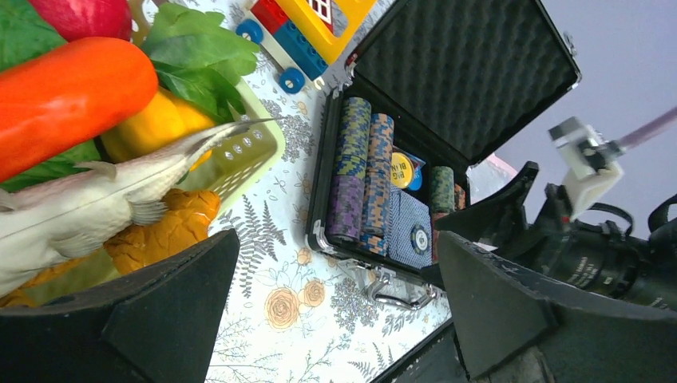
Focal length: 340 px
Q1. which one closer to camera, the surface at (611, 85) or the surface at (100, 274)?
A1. surface at (100, 274)

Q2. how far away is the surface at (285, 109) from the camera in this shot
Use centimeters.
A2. 38.9

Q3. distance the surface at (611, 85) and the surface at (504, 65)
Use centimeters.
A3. 36.7

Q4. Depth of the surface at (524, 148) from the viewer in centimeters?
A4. 77.5

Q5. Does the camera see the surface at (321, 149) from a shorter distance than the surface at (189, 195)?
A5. no

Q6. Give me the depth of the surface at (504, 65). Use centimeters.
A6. 45.6

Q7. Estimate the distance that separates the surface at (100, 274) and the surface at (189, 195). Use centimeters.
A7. 9.3

